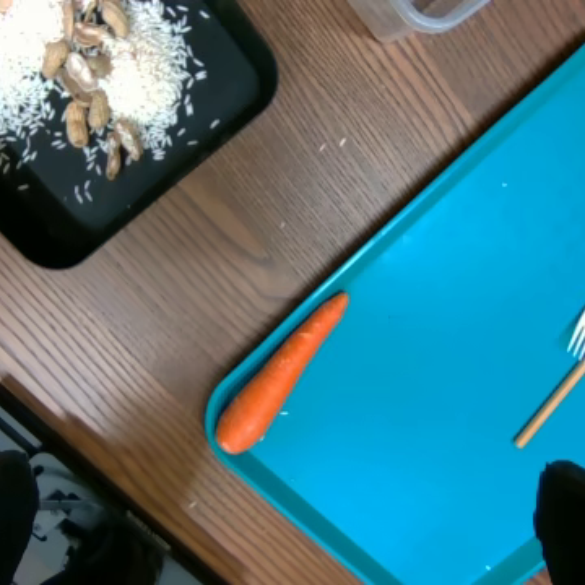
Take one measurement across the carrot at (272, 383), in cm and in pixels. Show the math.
Actual size ≈ 13.4 cm
Opposite edges: (224, 448), (341, 292)
Apparent size = √((341 - 224)² + (448 - 292)²) = 195 px
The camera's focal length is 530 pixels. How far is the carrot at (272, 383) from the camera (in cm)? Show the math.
Distance = focal length × actual size / apparent size = 530 × 13.4 / 195 = 36.4 cm
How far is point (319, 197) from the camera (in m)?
0.350
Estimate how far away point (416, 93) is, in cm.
33.7
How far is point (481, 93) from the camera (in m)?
0.340
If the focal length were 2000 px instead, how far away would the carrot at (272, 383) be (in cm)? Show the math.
Distance = focal length × actual size / apparent size = 2000 × 13.4 / 195 = 137.4 cm
